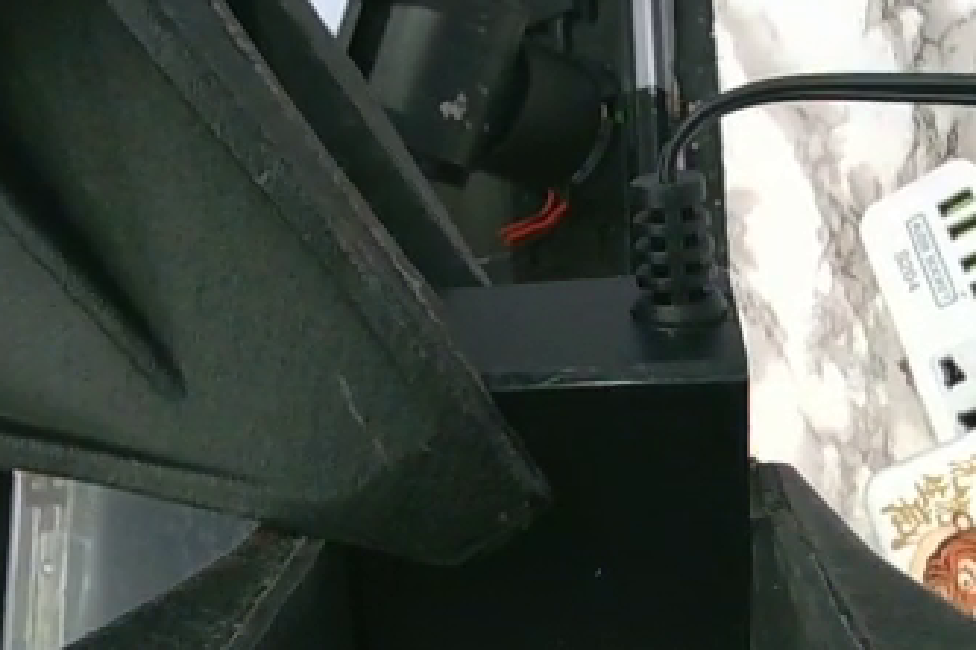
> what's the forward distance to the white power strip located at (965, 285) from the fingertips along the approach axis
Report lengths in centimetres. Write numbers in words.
Eighteen centimetres.
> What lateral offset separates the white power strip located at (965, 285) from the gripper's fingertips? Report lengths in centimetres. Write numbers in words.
Right by twelve centimetres.
